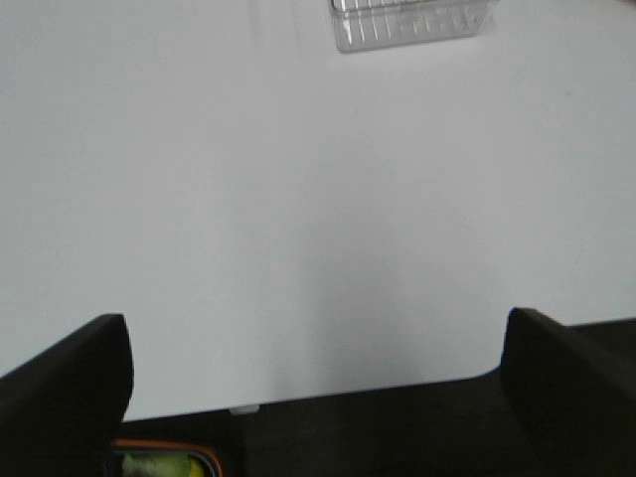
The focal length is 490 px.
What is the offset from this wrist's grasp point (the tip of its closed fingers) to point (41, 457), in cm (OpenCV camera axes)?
(-4.6, 0.9, -3.8)

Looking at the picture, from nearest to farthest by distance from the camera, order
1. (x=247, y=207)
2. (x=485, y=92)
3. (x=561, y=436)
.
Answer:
(x=561, y=436) → (x=247, y=207) → (x=485, y=92)

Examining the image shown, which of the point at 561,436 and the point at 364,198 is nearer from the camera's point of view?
the point at 561,436

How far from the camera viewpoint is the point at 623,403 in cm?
7.9

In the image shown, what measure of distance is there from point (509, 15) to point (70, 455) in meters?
0.44

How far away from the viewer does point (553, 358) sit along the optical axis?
0.10 meters

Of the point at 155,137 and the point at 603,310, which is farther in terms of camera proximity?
the point at 155,137

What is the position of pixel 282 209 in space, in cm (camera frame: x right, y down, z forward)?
(-2.5, -0.5, 36.4)

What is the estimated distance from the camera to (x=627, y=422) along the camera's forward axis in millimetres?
78

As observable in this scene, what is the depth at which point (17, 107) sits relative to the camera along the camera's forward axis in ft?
1.31

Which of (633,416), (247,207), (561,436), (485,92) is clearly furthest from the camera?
(485,92)

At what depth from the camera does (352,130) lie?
38.5 centimetres

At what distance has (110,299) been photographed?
343 millimetres

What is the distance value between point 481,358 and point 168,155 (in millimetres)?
269

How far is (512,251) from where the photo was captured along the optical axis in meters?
0.35

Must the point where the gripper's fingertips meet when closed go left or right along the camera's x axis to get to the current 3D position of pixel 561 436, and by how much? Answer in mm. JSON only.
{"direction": "right", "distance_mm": 48}

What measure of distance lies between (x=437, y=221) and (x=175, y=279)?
19.3 cm

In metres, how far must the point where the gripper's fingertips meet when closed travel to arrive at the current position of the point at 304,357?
0.21

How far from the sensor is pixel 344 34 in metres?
0.40

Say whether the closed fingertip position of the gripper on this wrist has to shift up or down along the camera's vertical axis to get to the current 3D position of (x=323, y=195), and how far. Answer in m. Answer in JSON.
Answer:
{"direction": "up", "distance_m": 0.048}

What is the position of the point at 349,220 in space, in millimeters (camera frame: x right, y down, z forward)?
(24, 3, 359)

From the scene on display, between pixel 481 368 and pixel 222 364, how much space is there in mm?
170

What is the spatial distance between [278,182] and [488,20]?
0.23 m

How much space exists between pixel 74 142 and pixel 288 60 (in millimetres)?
183

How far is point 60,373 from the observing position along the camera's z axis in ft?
0.29

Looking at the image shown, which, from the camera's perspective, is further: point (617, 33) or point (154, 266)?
point (617, 33)

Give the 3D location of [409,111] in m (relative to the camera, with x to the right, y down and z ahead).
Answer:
(0.074, -0.083, 0.390)
